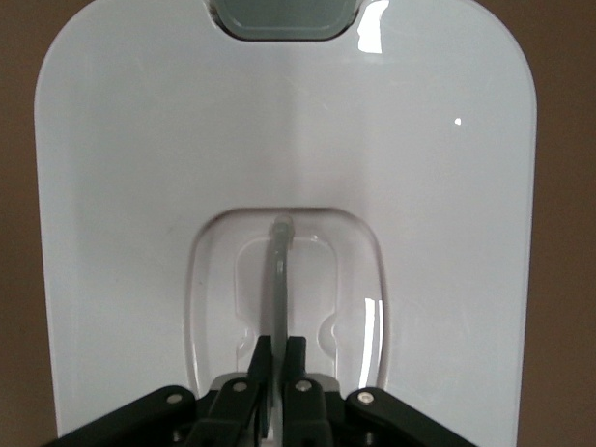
1. How far from the camera would you say the thin upright handle near [279, 274] is? (in centimeters) A rough figure will do. Number only.
18
2. depth of pixel [140, 394]
(in centimeters) A rough figure will do. Number only.
20
3. What's the depth of pixel [209, 352] in this frame? (in centimeters) A rough figure will do. Number only.
20
